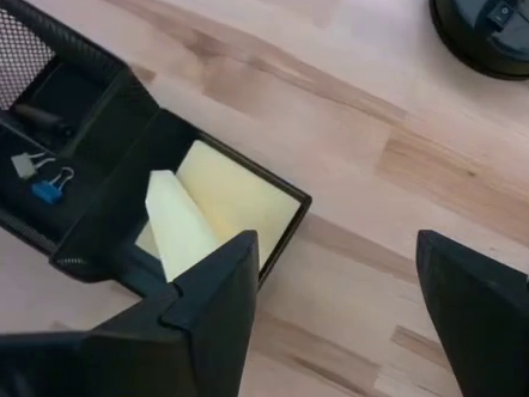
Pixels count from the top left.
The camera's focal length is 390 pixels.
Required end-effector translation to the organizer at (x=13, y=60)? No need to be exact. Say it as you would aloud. two hundred twenty millimetres to the left / thirty-nine millimetres up / one hundred eighty-nine millimetres forward
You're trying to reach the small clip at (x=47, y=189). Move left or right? left
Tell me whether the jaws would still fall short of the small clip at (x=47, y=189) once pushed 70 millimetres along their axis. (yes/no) yes
